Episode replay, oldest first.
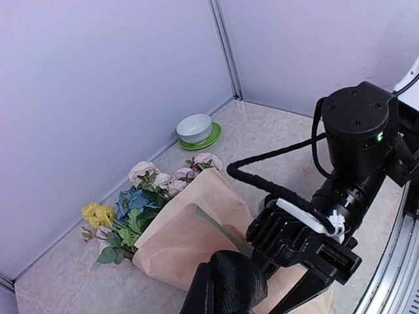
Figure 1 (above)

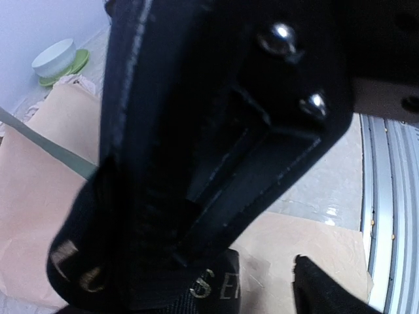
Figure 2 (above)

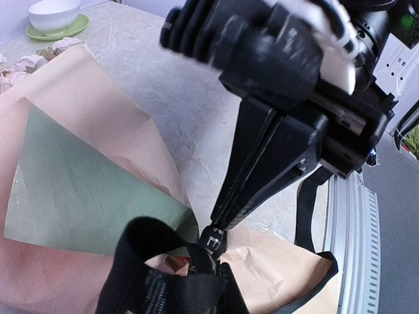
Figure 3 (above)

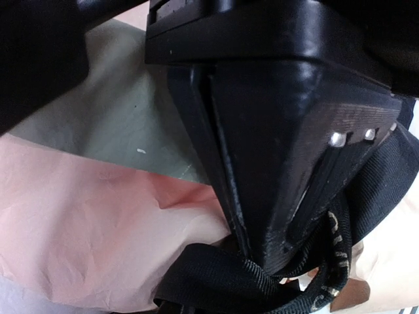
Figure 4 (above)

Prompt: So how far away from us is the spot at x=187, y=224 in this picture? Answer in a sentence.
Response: The distance from the camera to the spot at x=187, y=224 is 3.9 inches.

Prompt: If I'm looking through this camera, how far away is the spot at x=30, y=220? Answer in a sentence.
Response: The distance from the camera to the spot at x=30, y=220 is 4.4 inches.

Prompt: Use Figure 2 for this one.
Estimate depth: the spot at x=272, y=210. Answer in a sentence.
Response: The picture puts the spot at x=272, y=210 at a depth of 8.9 inches.

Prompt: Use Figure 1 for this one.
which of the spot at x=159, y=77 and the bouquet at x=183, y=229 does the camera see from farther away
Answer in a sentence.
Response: Seen from the camera, of the spot at x=159, y=77 and the bouquet at x=183, y=229 the further one is the spot at x=159, y=77.

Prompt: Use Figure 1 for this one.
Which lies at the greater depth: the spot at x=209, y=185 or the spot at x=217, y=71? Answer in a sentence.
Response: Of the two, the spot at x=209, y=185 and the spot at x=217, y=71, the farther is the spot at x=217, y=71.

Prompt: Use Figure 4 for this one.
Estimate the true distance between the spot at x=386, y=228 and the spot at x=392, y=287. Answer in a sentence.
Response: The estimated distance from the spot at x=392, y=287 to the spot at x=386, y=228 is 1.1 inches.

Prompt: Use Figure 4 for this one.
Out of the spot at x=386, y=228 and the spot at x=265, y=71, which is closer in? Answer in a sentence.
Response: Of the spot at x=386, y=228 and the spot at x=265, y=71, nearest the camera position is the spot at x=265, y=71.

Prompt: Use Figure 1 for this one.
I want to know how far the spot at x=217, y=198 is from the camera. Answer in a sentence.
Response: Seen from the camera, the spot at x=217, y=198 lies at a depth of 19.1 inches.

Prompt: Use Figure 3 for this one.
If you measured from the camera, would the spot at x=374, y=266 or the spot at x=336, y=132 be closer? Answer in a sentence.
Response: Of the spot at x=336, y=132 and the spot at x=374, y=266, the one nearer the lens is the spot at x=336, y=132.

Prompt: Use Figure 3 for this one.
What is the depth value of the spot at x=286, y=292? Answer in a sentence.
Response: The camera's distance to the spot at x=286, y=292 comes out to 5.8 inches.

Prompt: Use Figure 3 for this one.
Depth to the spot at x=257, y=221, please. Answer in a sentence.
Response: The distance between the lens and the spot at x=257, y=221 is 10.4 inches.

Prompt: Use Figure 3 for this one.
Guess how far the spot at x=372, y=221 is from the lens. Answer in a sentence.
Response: Along the camera's viewing axis, the spot at x=372, y=221 is 12.7 inches out.

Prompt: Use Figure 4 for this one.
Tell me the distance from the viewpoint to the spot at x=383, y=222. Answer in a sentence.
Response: The depth of the spot at x=383, y=222 is 3.0 inches.

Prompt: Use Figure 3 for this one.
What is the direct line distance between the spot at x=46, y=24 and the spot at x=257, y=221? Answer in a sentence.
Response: The spot at x=46, y=24 and the spot at x=257, y=221 sit about 20.1 inches from each other.

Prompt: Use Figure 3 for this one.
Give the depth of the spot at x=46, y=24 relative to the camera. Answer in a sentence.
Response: The picture puts the spot at x=46, y=24 at a depth of 12.7 inches.

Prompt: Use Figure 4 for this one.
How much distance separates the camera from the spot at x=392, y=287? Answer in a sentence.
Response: The picture puts the spot at x=392, y=287 at a depth of 2.7 inches.

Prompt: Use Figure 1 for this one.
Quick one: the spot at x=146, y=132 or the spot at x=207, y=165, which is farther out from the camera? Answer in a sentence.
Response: Of the two, the spot at x=207, y=165 and the spot at x=146, y=132, the farther is the spot at x=146, y=132.

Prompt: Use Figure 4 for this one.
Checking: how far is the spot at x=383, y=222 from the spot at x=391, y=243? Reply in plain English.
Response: Straight-line distance, the spot at x=383, y=222 to the spot at x=391, y=243: 0.4 inches.

